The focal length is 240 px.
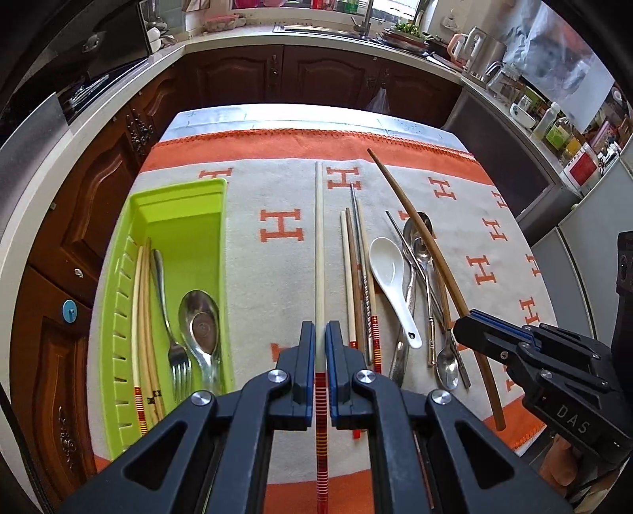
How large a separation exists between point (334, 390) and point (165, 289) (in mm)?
204

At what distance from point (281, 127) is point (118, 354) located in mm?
396

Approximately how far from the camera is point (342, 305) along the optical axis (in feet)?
0.751

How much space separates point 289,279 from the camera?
0.766ft

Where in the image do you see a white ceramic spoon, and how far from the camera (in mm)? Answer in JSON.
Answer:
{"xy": [390, 273], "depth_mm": 245}

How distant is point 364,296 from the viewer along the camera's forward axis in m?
0.232

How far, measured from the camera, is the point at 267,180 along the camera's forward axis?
0.957 ft

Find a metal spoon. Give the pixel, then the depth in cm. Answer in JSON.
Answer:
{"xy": [200, 320], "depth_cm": 19.2}

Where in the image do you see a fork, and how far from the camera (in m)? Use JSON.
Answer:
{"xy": [177, 356], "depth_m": 0.178}

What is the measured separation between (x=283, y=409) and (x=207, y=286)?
0.177 meters

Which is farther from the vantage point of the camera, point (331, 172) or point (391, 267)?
point (331, 172)

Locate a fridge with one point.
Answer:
(586, 222)

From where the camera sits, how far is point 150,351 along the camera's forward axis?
174mm

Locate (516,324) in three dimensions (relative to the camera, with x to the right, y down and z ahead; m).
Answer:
(0.279, 0.078, 0.247)

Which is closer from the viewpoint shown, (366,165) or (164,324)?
(164,324)

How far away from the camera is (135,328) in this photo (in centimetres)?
17.9

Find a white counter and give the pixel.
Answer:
[84,134]

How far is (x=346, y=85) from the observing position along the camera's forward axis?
719 millimetres

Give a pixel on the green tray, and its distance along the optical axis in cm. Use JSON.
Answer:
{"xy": [182, 198], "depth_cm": 22.6}

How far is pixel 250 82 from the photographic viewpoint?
66.1 cm

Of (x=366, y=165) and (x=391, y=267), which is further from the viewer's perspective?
(x=366, y=165)

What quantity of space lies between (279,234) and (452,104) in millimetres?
1057

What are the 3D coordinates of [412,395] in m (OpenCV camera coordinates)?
(0.034, 0.045, 0.072)
